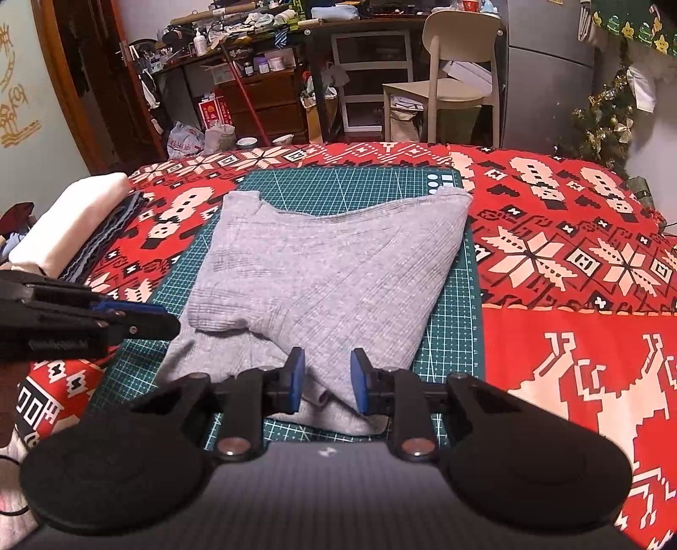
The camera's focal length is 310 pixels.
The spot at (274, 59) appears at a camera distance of 146.1 centimeters.
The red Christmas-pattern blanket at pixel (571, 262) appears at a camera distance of 23.2 centimeters.
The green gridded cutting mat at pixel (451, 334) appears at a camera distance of 20.8 centimeters.
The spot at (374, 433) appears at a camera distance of 16.3 centimeters.
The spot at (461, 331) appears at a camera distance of 20.9 centimeters.
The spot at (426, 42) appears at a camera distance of 72.6 centimeters.
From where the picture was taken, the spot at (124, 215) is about 40.4 centimeters away.
